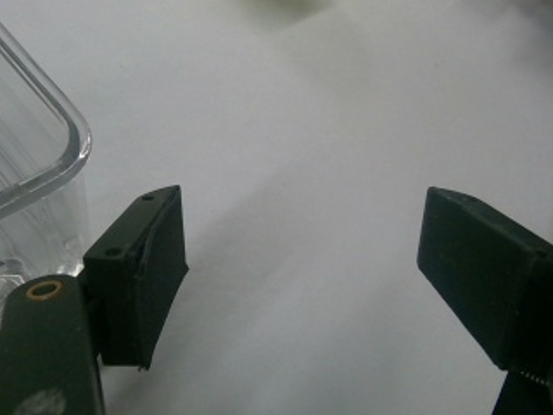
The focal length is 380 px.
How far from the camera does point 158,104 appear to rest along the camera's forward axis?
0.161 meters

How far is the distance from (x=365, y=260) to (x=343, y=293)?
19 millimetres

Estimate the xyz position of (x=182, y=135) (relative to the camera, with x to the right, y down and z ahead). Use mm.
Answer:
(-40, -31, 159)

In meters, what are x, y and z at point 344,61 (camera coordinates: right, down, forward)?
(0.039, -0.084, 0.216)

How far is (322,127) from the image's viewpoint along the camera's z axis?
7.38 inches

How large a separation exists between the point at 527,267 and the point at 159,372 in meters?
0.106

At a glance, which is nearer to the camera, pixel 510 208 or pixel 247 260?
pixel 247 260

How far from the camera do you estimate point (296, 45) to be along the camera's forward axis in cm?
20.7

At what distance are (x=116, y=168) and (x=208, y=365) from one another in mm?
80

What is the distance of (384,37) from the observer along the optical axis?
0.239m

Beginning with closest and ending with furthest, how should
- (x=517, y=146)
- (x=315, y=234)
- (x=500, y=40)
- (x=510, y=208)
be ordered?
(x=315, y=234)
(x=510, y=208)
(x=517, y=146)
(x=500, y=40)

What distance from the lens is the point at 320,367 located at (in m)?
0.137

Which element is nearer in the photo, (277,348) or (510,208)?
(277,348)

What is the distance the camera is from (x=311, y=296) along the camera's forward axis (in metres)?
0.147

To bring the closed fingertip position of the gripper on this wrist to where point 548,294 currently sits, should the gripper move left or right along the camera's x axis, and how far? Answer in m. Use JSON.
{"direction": "right", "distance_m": 0.044}

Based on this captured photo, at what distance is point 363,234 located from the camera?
6.61 inches

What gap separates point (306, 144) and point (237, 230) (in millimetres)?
58

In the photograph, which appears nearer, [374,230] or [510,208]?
[374,230]

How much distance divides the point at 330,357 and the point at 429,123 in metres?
0.145

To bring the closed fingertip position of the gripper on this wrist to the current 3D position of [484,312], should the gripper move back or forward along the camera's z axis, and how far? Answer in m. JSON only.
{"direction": "back", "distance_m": 0.030}

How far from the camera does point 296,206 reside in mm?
162

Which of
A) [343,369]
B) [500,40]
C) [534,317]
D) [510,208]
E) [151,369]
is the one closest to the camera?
[534,317]

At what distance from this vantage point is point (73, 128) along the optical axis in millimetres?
144

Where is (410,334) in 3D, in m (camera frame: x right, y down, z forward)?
(0.055, 0.052, 0.155)

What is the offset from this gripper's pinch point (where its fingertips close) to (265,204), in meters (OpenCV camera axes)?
(-0.011, -0.003, 0.046)

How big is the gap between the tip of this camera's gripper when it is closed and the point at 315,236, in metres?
0.050

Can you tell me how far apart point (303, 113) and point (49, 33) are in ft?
0.391
